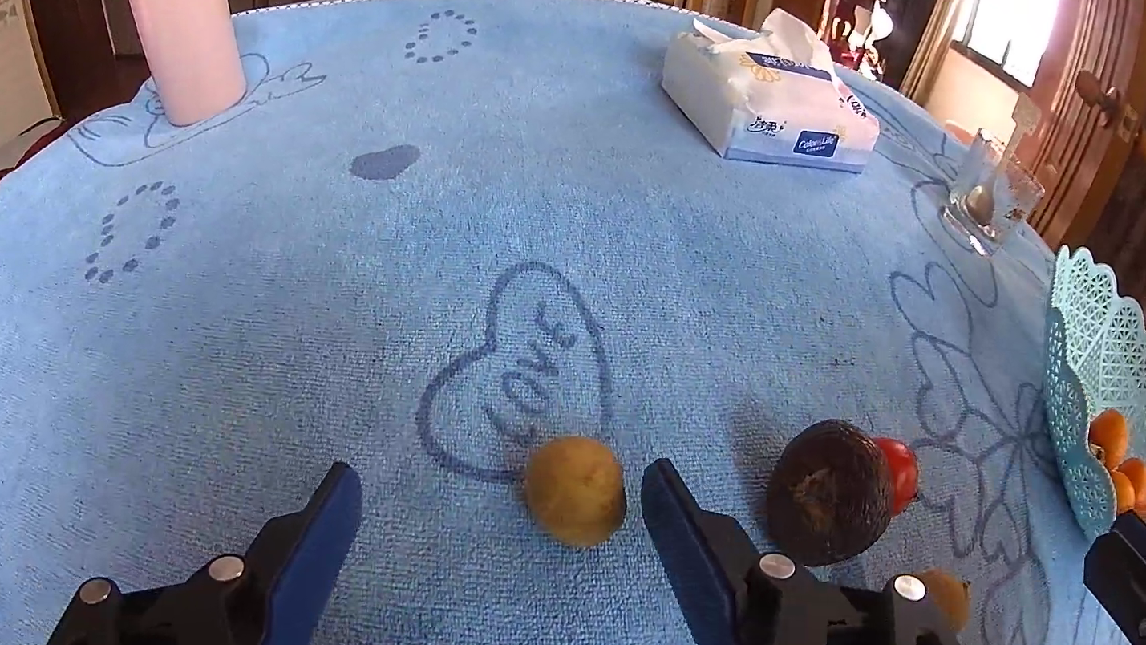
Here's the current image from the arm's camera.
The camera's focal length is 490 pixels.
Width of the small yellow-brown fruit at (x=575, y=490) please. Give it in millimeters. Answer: approx. 25 millimeters
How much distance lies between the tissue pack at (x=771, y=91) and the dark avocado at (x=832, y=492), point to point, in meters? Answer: approx. 0.215 meters
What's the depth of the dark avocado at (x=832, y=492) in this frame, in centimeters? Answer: approx. 10.5 centimeters
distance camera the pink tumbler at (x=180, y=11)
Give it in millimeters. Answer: approx. 203 millimeters
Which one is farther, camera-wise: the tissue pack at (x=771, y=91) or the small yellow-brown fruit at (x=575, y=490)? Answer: the tissue pack
